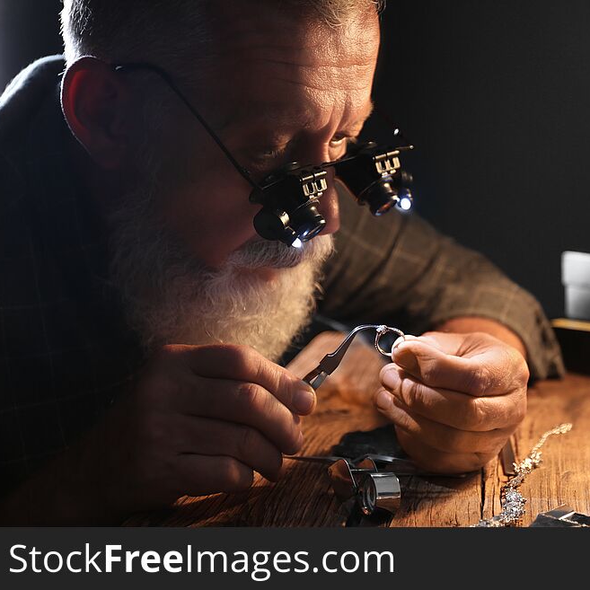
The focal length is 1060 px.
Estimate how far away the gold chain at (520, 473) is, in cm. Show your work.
Edge pixels: (560, 424), (493, 527)
Real size ≈ 6.4 cm
Size in the image = √((560 − 493)² + (527 − 424)²) = 123 px
Distance = focal length × real size / size in the image = 1060 × 6.4 / 123 = 55.2 cm
